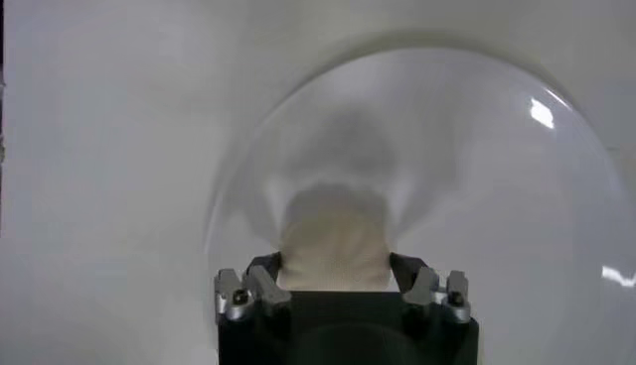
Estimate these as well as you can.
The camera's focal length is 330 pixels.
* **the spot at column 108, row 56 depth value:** 23.5 centimeters.
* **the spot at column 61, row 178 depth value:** 23.6 centimeters.
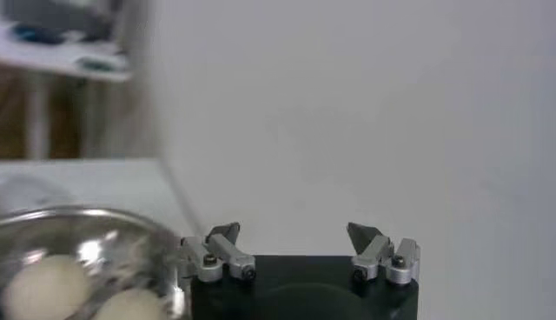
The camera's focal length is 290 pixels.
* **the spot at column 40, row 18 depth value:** 74.6 centimeters.
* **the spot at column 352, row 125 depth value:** 36.8 centimeters.
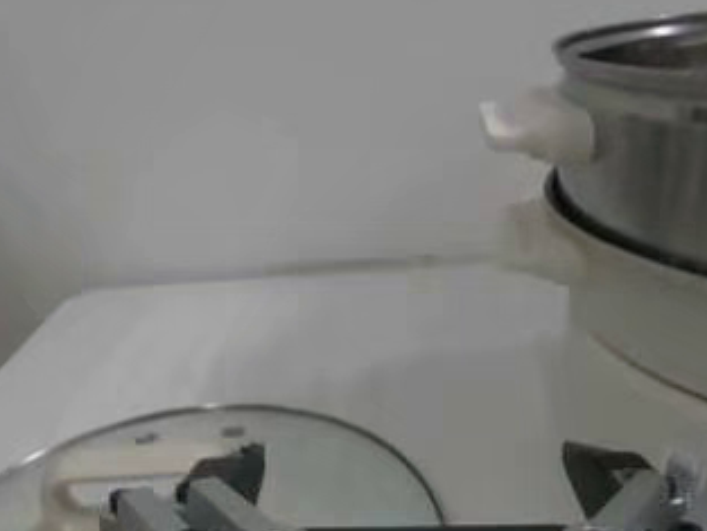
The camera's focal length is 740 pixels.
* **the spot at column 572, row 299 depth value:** 36.8 centimeters.
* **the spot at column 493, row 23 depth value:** 61.6 centimeters.
